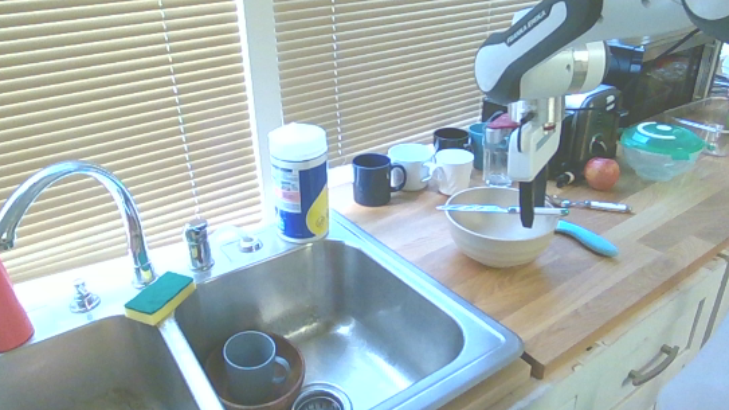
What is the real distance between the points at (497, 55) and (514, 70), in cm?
3.7
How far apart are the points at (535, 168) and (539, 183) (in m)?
0.129
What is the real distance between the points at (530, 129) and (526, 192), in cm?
10.8
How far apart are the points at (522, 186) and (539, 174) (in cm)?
10.0
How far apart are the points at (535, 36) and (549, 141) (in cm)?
30.9
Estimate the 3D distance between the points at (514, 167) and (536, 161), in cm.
4.2
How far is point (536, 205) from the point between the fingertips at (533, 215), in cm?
4.0
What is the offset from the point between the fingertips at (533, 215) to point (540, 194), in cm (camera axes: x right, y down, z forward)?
2.1, -3.6, 2.2
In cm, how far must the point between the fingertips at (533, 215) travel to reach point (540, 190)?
5.1
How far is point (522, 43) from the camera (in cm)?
64.8
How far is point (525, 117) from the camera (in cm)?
80.6
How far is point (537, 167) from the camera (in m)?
0.825
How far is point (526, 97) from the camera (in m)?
0.730
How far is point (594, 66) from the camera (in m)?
0.706
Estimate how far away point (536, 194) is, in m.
0.934
